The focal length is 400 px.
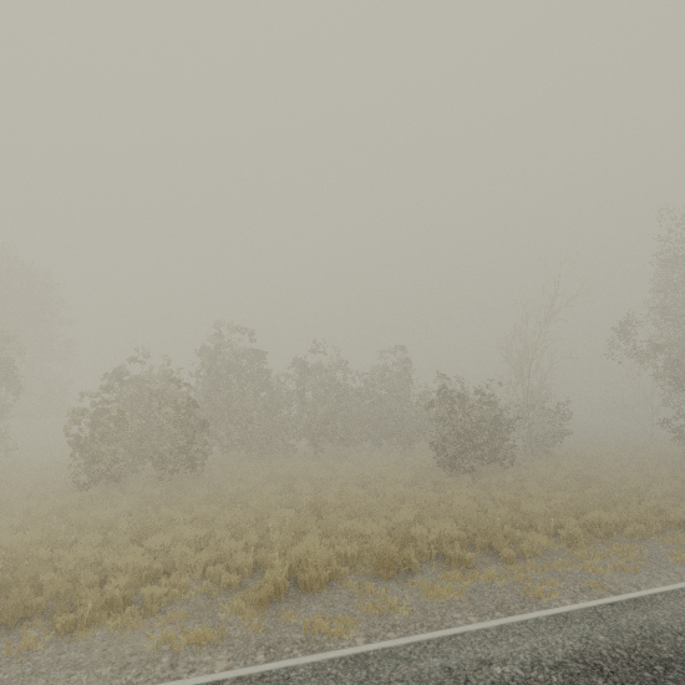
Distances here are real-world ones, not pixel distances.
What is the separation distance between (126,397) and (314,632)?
14.8 meters

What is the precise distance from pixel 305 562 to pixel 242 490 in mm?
7149

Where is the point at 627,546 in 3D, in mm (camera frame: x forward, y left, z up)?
(9358, -7019, -5055)

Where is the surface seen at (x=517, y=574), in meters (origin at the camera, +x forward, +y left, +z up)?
(8.12, -3.71, -4.95)

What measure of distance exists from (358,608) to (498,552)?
14.4ft

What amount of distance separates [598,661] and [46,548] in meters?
11.0

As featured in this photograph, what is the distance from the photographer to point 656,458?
22821 millimetres

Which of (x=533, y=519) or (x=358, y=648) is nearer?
(x=358, y=648)

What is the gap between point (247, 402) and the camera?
21.2 metres

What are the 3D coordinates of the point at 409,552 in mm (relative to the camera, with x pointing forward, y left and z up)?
(8530, -1476, -4639)

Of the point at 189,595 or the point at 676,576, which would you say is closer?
the point at 189,595

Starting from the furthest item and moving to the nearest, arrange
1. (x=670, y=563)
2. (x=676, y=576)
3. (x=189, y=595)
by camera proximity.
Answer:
(x=670, y=563)
(x=676, y=576)
(x=189, y=595)

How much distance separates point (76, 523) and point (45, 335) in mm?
32045

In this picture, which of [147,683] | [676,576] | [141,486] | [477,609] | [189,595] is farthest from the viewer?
[141,486]

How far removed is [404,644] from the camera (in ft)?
18.2

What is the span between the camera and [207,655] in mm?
5614

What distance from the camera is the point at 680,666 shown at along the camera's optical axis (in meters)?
4.84

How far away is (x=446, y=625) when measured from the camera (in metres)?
6.20

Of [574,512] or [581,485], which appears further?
[581,485]

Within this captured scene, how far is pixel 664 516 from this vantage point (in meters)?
11.0

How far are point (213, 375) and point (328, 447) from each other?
1051 cm

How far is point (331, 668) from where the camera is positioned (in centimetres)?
505

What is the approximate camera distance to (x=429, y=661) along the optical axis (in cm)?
511
